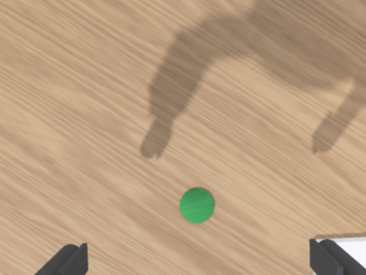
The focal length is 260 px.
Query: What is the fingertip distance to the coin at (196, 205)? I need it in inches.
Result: 2.5 in
